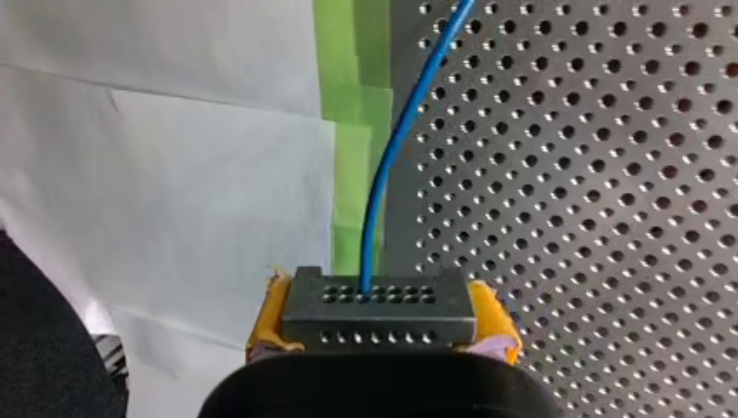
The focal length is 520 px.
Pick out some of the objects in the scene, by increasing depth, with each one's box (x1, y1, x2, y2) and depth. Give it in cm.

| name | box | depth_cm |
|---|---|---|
| green tape | [313, 0, 392, 275] | 34.3 |
| white paper sheet | [0, 0, 320, 117] | 37.0 |
| white paper sheet | [0, 68, 334, 416] | 46.9 |

